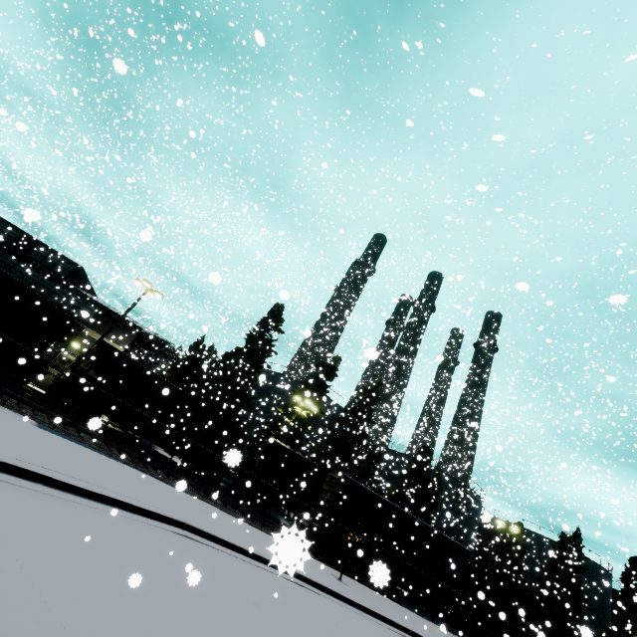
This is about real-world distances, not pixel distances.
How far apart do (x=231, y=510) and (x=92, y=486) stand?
11.3m

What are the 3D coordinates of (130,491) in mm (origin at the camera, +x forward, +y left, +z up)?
(10352, 6098, -5612)

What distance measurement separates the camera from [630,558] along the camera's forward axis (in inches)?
1923

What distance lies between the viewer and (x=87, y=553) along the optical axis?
5.85 m

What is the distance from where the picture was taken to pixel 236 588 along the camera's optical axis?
8305mm

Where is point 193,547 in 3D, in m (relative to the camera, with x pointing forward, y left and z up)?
(9.48, 3.72, -6.83)

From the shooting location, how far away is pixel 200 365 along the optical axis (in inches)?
1686

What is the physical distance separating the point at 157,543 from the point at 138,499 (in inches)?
90.7

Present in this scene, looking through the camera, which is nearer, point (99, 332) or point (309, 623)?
point (309, 623)

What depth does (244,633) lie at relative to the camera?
6301 millimetres

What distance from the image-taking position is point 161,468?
1708cm

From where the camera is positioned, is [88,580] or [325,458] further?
[325,458]

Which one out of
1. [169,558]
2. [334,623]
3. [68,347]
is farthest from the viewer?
[68,347]

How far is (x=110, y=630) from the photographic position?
432 centimetres

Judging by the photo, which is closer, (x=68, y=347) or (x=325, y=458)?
(x=68, y=347)

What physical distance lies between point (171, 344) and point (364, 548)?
30002 millimetres

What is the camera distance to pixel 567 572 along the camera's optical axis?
119 ft

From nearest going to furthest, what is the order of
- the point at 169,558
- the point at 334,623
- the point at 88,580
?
the point at 88,580 < the point at 169,558 < the point at 334,623

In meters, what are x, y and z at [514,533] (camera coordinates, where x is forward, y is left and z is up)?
(38.16, -23.43, -25.82)

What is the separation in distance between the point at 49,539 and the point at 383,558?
23.9 m

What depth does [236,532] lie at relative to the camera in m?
13.3

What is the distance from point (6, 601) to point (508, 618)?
30.4 metres

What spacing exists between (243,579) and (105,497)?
459cm
